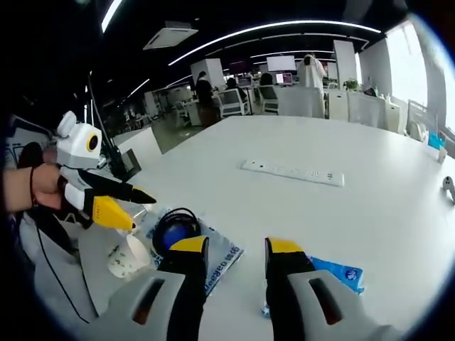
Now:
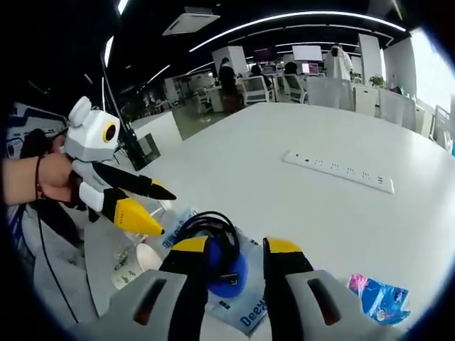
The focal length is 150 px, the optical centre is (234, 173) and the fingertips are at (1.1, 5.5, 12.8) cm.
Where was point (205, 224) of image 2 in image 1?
[177, 218]
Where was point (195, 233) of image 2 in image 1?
[170, 226]
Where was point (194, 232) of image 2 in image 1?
[169, 226]
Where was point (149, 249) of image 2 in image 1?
[136, 240]
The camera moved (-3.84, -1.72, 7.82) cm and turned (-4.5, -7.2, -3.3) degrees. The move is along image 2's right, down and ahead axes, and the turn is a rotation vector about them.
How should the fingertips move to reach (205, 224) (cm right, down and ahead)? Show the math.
Same point in image 1: (177, 218)
Lens distortion: too large to triangulate
Depth ≈ 23.2 cm
Right of the camera ≈ -4.8 cm
Down from the camera ≈ 8.3 cm
From the fingertips = (right, down, depth) - fingertips = (-4.8, 8.3, 23.2) - (1.1, 5.5, 12.8) = (-5.9, 2.8, 10.4) cm
Between the fingers? no
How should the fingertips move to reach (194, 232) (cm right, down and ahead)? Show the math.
Same point in image 1: (169, 226)
Lens distortion: large, but it has little effect on this depth
Corrected for the turn = (169, 226) rotated by (4.5, 7.2, 3.3) degrees = (189, 208)
Disparity in y = 208 - 232 = -24 px
Pixels from centre = 208 - 173 = 35 px
Depth = (focal length · move down - pixels from centre · move ahead) / disparity = (150 · (-1.72) - 35 · 7.82) / (-24) = (-258 - 273.7) / (-24) = -531.7 / (-24) = 22.2 cm
Right of the camera ≈ -6.4 cm
Down from the camera ≈ 9.5 cm
From the fingertips = (right, down, depth) - fingertips = (-6.4, 9.5, 22.2) - (1.1, 5.5, 12.8) = (-7.5, 4.0, 9.4) cm
Between the fingers? no
